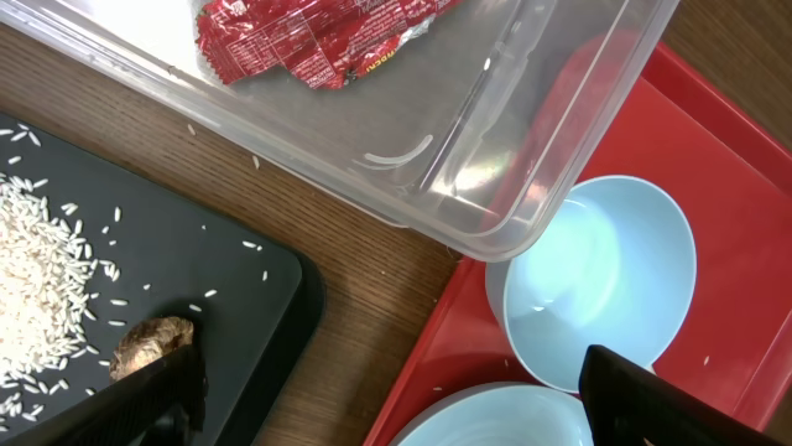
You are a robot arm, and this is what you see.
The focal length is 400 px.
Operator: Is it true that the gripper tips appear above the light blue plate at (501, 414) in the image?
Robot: Yes.
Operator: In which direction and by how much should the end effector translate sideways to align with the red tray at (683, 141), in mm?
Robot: Right 192 mm.
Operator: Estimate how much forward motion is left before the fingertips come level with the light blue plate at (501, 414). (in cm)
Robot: About 10.8 cm.
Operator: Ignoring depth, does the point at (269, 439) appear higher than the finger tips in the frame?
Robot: No.
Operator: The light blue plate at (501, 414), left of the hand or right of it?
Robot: Right.
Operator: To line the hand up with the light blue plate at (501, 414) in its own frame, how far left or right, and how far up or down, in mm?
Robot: Right 69 mm and down 152 mm.
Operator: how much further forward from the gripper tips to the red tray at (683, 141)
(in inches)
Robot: About 7.6 in.
